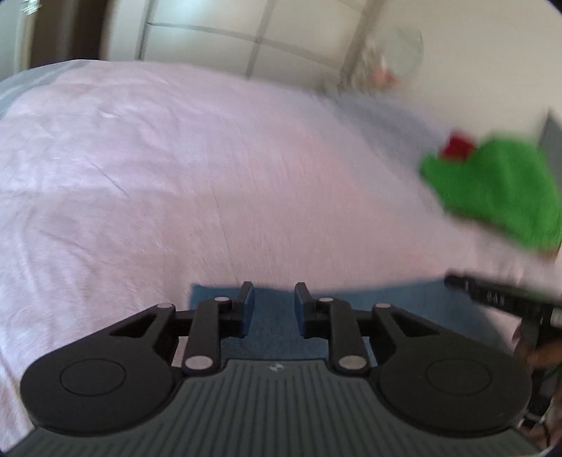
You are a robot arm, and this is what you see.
distance camera the pink bedspread at pixel 211,175
(Unit: cm) A rough figure will do.
38 cm
Based on this photo, what's the distance between the spot at pixel 296,124 and the spot at pixel 332,133 in cm? A rough figure will do.
12 cm
Give an estimate of the distance between the spot at pixel 403,317 and the pink bedspread at pixel 211,175. (Unit: cm) A rough figure will do.
35 cm
Which of the spot at pixel 271,446 and the spot at pixel 332,133 is at the front, depth-wise?
the spot at pixel 271,446
